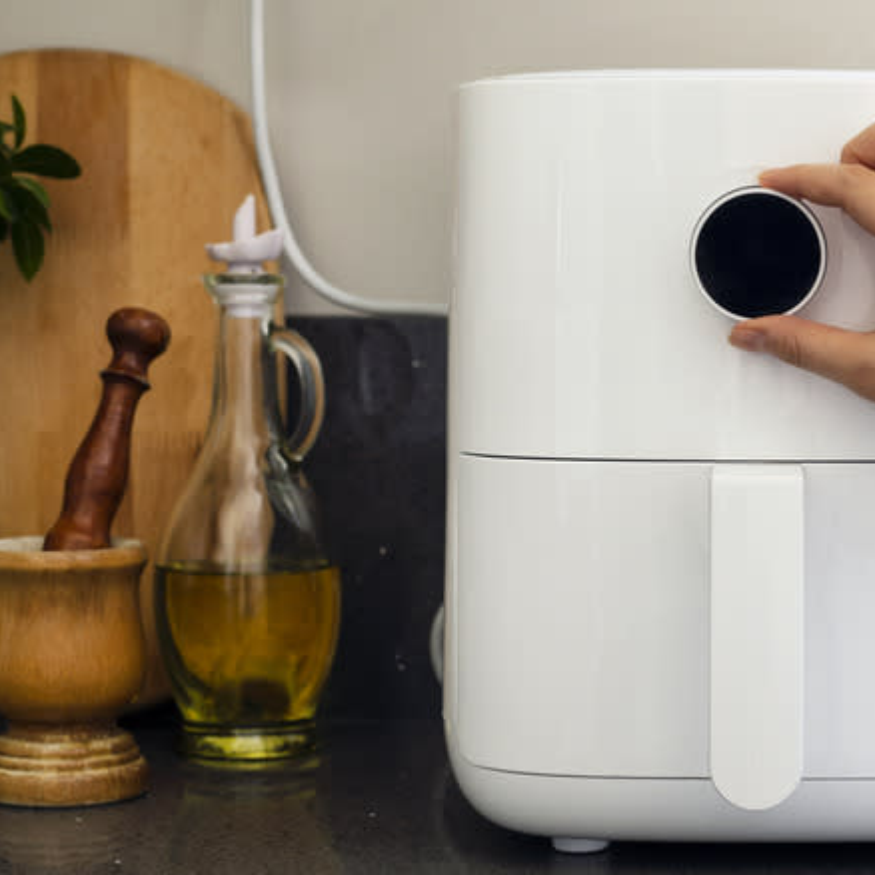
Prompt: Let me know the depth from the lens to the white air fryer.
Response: 892 millimeters.

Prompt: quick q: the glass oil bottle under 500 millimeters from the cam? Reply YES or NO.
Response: NO.

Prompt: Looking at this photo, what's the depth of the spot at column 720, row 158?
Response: 907 millimeters.

